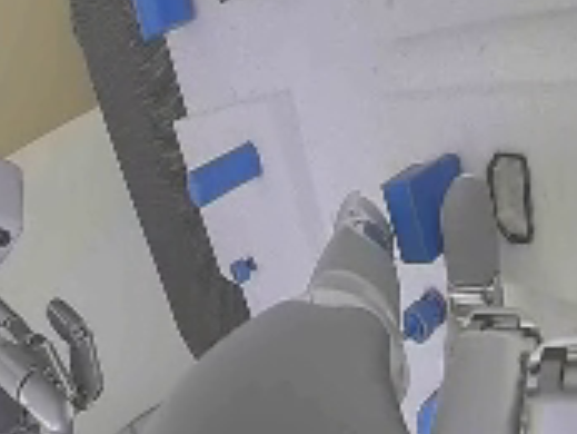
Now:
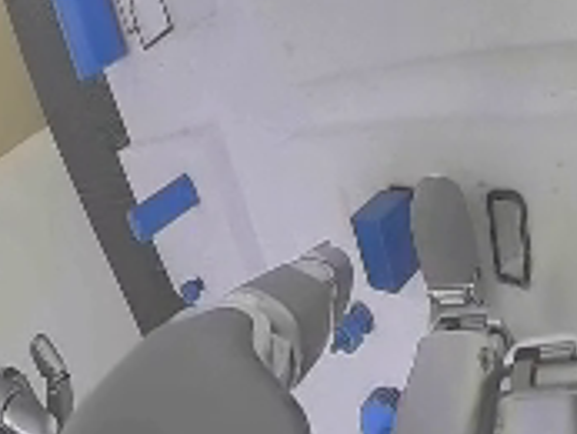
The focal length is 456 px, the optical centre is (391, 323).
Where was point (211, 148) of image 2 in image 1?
[281, 115]
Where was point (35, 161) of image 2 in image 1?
[79, 143]
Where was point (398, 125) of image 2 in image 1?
[513, 85]
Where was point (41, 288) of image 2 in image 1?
[76, 269]
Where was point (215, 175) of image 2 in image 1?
[282, 143]
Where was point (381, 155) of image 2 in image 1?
[482, 121]
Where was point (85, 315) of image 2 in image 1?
[117, 301]
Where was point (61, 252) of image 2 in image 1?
[99, 235]
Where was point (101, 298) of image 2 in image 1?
[135, 287]
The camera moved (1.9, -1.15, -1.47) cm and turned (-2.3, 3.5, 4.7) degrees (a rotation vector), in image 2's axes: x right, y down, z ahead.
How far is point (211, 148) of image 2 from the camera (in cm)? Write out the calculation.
Same point in image 1: (281, 115)
Lens distortion: too large to triangulate
Depth: about 20.0 cm
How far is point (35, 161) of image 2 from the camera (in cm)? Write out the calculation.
Same point in image 1: (79, 143)
Lens distortion: too large to triangulate
Depth: about 101.4 cm
